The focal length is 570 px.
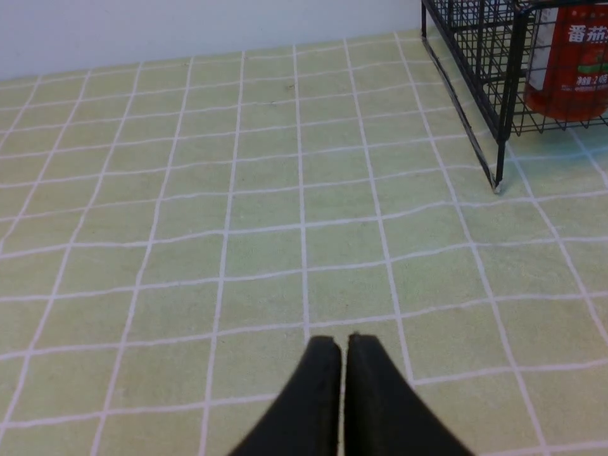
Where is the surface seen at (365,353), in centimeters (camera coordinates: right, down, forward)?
(1.1, 2.3, 10.4)

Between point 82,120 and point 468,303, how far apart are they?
0.357 metres

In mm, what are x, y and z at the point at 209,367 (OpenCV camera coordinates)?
(-47, 69, 284)

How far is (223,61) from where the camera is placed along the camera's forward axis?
540mm

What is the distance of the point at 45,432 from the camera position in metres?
0.268

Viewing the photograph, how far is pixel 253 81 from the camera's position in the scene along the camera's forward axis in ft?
1.655

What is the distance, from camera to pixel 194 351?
0.292 meters

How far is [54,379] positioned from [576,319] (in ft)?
0.854

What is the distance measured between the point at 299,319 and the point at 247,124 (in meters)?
0.206

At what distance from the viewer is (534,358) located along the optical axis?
26.5 centimetres

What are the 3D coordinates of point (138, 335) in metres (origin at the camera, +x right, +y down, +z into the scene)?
(-0.087, 0.057, 0.305)

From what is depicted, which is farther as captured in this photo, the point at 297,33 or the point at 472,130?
the point at 297,33

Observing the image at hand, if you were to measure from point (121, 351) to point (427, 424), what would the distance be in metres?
0.246

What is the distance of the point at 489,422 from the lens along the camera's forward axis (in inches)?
9.62

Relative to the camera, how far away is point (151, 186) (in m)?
0.406

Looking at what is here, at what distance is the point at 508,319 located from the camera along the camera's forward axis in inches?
11.13

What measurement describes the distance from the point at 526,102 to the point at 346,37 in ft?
0.794

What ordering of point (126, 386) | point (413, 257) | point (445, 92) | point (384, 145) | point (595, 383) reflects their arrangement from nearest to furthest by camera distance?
point (595, 383)
point (126, 386)
point (413, 257)
point (384, 145)
point (445, 92)

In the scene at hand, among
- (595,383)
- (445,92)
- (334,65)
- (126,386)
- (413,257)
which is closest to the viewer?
(595,383)

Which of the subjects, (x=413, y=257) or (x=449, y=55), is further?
(x=449, y=55)

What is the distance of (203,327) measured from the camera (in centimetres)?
30.4

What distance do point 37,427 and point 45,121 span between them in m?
0.304

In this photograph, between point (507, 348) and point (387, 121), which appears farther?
point (387, 121)
